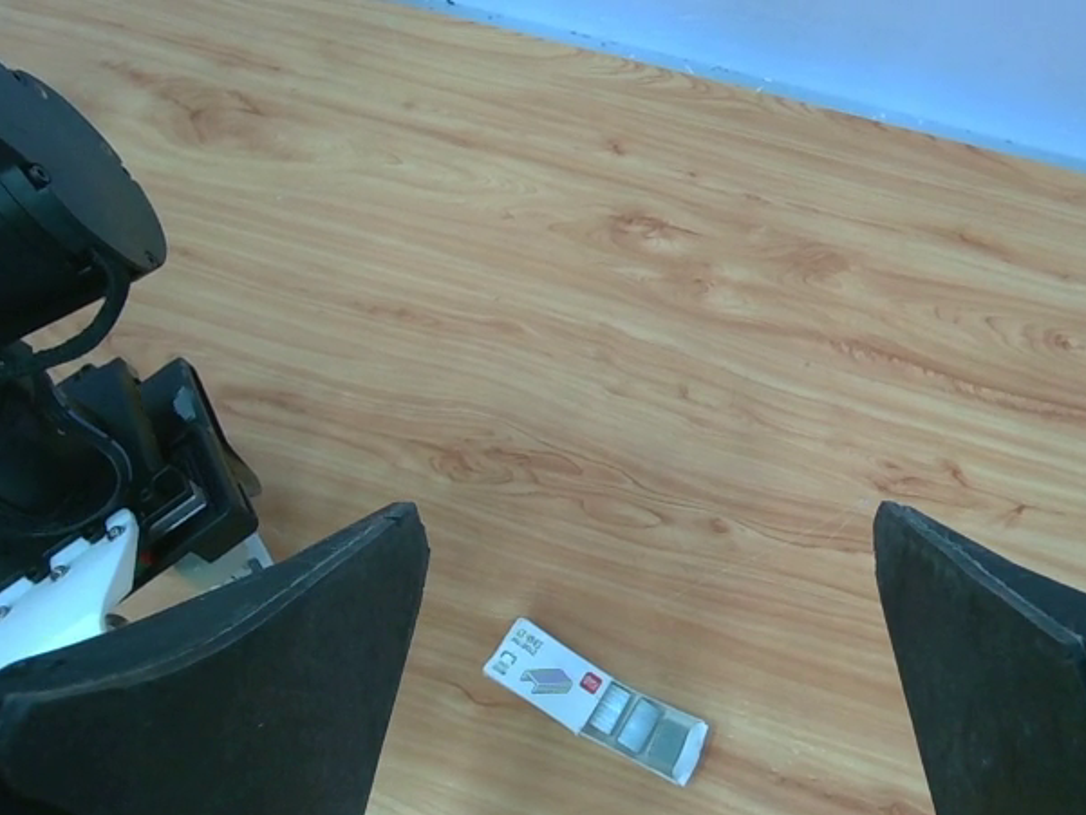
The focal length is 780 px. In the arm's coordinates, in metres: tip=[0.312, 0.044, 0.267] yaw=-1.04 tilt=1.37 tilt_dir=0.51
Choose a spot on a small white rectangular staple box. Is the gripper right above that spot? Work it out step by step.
Small white rectangular staple box: pixel (591, 698)
Spot straight below the gripper: (607, 711)
Gap right in the image ≈ -0.007 m
Gap up in the image ≈ 0.005 m
Image right, in the arm's axes = (cos(yaw), sin(yaw)) = (cos(-1.04), sin(-1.04)) = (0.506, -0.862)
Image up, in the arm's axes = (-sin(yaw), cos(yaw)) = (0.862, 0.506)
Move = gap right × image right + gap up × image up = -0.007 × (0.506, -0.862) + 0.005 × (0.862, 0.506) = (0.001, 0.009) m
New position = tip + move = (0.312, 0.044) + (0.001, 0.009) = (0.313, 0.053) m
Distance to move = √(0.001² + 0.009²) = 0.009 m
Lined up (within 0.02 m)? 0.009 < 0.02, so yes
